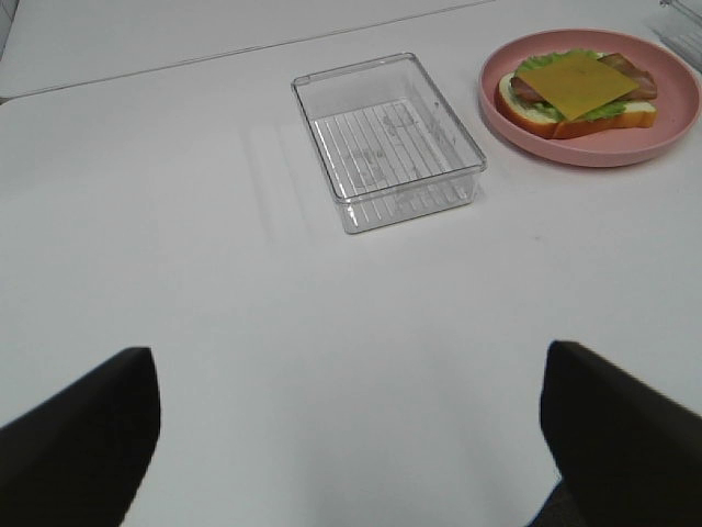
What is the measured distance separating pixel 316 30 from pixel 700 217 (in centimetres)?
49.2

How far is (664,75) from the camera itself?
22.16 inches

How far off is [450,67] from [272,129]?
0.22 m

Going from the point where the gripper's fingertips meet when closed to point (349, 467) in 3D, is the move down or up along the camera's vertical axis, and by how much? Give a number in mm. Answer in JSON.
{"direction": "down", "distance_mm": 112}

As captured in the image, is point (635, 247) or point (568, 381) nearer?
point (568, 381)

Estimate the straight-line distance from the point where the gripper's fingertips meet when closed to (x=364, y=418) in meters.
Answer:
0.26

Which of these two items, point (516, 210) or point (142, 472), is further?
point (516, 210)

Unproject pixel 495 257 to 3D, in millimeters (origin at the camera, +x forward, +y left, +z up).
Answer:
(448, -121, -15)

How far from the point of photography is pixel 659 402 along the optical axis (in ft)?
0.30

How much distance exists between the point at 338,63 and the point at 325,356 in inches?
15.58

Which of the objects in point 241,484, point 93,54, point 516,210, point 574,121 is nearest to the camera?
point 241,484

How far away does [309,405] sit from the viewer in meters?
0.37

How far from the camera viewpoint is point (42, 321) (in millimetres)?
436

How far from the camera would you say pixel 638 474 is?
87 millimetres

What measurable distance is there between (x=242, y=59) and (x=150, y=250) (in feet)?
1.01

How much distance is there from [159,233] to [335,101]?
0.23 meters

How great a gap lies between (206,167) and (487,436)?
36.3 cm

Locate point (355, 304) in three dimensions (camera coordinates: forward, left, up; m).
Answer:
(0.426, -0.005, -0.051)

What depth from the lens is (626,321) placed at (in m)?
0.40

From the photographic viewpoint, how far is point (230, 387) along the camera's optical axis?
1.271ft

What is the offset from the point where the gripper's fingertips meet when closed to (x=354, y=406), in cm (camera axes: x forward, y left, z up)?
(25.1, -0.4, -8.3)

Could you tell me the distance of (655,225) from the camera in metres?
0.46

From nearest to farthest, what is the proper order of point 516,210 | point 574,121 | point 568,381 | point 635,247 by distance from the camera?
1. point 568,381
2. point 635,247
3. point 516,210
4. point 574,121

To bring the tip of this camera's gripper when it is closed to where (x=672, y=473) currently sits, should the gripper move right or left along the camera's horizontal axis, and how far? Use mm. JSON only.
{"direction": "right", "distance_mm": 46}

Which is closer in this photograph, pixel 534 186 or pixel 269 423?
pixel 269 423

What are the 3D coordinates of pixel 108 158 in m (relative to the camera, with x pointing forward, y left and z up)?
(0.565, 0.250, 0.084)

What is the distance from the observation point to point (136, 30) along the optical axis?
0.74 metres
